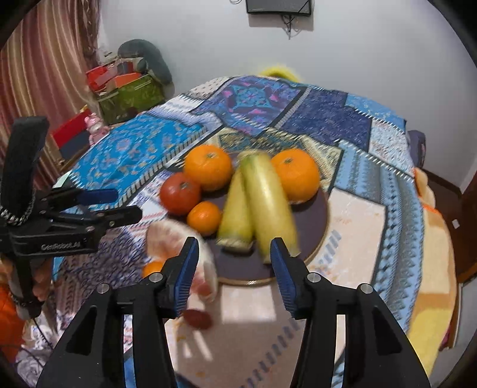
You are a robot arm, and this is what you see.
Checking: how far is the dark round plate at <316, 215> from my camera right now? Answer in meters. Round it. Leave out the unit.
0.20

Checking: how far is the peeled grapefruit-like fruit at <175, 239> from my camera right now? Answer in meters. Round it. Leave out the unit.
0.16

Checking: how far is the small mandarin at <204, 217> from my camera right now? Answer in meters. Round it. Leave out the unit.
0.19

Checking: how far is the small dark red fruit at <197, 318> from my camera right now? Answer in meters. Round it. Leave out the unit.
0.13

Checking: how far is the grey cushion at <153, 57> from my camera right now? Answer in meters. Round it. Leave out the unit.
1.04

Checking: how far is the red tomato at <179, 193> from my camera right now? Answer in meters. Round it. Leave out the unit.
0.19

